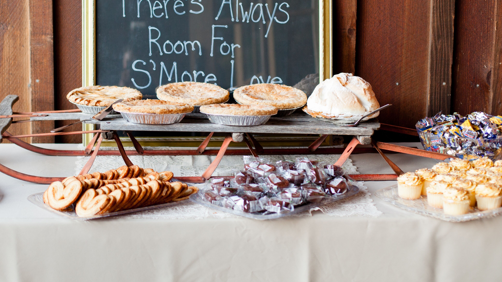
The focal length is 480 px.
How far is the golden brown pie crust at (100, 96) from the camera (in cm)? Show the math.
Opposite edges: (66, 95), (142, 97)
Physical size ≈ 34.0 cm
Apparent size = sqrt((142 - 66)^2 + (97 - 95)^2) = 76 px
Depth = focal length * physical size / apparent size = 480 * 34.0 / 76 = 214.7 cm
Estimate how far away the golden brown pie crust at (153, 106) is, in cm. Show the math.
Opposite edges: (113, 106), (193, 106)
Physical size ≈ 31.7 cm
Apparent size = 193 - 113 = 80 px
Depth = focal length * physical size / apparent size = 480 * 31.7 / 80 = 190.2 cm
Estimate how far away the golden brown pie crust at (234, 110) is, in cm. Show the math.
Opposite edges: (199, 108), (278, 110)
Physical size ≈ 30.6 cm
Apparent size = sqrt((278 - 199)^2 + (110 - 108)^2) = 79 px
Depth = focal length * physical size / apparent size = 480 * 30.6 / 79 = 185.9 cm
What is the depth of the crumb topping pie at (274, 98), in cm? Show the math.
Opposite edges: (233, 91), (307, 100)
Physical size ≈ 33.1 cm
Apparent size = sqrt((307 - 233)^2 + (100 - 91)^2) = 75 px
Depth = focal length * physical size / apparent size = 480 * 33.1 / 75 = 211.8 cm
